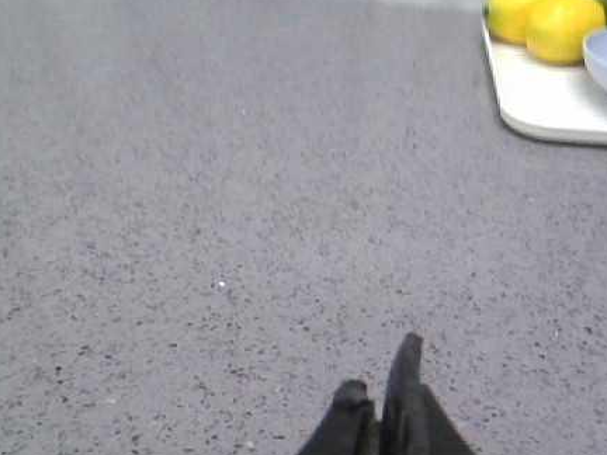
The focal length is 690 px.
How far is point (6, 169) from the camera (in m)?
0.394
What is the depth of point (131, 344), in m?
0.281
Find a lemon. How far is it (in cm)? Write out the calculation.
Position in the image: (564, 17)
Edges: (536, 7), (582, 38)
Span in pixels = √((582 - 536)² + (38 - 7)²) = 55 px
True span ≈ 4.9 cm
Distance from the camera = focal length · true span / span in pixels = 690 · 4.9 / 55 = 61.5 cm
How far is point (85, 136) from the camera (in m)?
0.434
